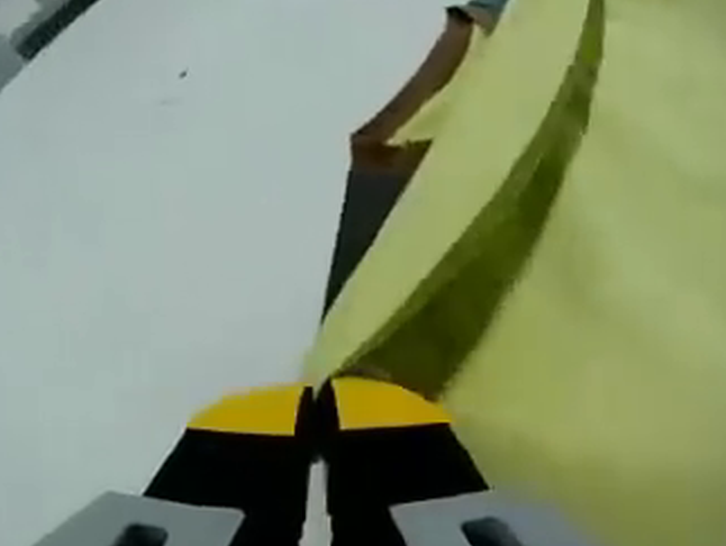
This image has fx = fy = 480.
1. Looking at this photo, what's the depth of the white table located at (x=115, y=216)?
283 mm.
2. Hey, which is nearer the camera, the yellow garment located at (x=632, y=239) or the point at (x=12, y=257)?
The yellow garment located at (x=632, y=239).
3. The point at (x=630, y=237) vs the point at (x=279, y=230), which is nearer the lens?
The point at (x=630, y=237).
